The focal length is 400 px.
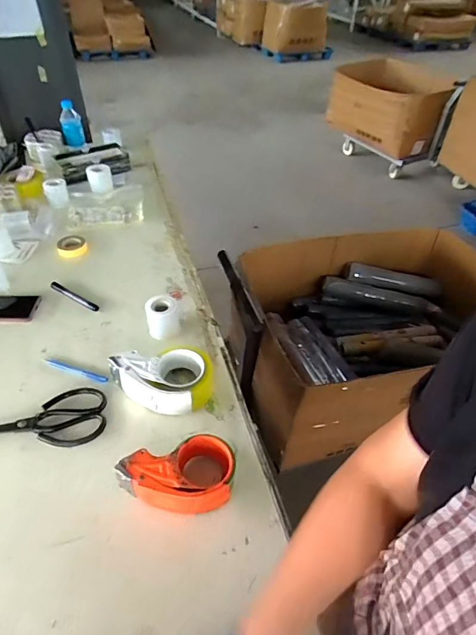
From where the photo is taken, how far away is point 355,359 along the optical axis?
53.40 inches

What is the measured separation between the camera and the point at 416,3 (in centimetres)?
169.0

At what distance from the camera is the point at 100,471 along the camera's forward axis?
590mm

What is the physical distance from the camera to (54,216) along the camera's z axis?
1.05 metres

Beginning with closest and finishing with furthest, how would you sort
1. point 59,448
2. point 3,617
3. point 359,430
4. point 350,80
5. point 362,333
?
point 3,617 < point 59,448 < point 359,430 < point 362,333 < point 350,80

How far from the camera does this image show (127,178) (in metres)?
1.18

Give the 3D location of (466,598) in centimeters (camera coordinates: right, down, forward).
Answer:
(13.5, 16.6, 23.7)

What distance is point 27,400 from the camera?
0.68 meters

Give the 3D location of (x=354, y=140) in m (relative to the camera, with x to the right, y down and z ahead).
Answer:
(0.726, -1.101, 2.506)

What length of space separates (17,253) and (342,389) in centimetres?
85.0

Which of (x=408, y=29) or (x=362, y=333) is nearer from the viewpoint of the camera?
(x=362, y=333)

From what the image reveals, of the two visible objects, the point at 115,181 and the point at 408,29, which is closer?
the point at 115,181

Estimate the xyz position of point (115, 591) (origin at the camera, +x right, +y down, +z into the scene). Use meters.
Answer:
(-0.148, 0.331, 0.487)

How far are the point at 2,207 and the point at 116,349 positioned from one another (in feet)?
1.75

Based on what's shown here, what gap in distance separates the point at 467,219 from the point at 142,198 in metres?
1.56

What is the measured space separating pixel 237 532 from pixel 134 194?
0.91 m

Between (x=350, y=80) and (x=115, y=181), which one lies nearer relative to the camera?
(x=115, y=181)

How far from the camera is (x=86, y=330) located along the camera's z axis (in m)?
0.79

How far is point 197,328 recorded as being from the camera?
2.578 feet

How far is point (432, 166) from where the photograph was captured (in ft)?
7.91

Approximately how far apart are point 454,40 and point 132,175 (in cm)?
173.0

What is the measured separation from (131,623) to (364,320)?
1.23m

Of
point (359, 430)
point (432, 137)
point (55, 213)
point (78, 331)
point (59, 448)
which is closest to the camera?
point (59, 448)
